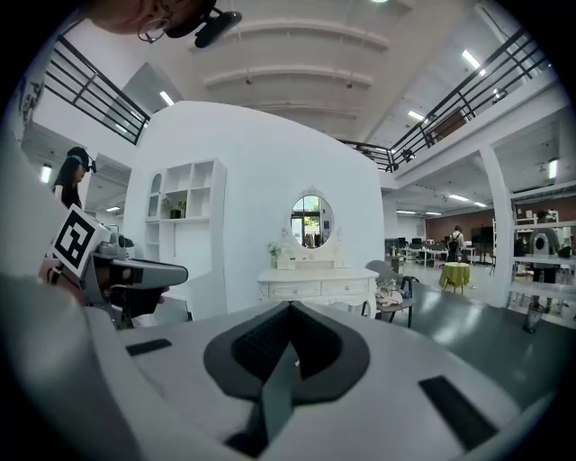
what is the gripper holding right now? nothing that i can see
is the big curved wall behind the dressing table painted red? no, it's white
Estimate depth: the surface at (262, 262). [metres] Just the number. 1.44
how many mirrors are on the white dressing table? there's one mirror on the dressing table.
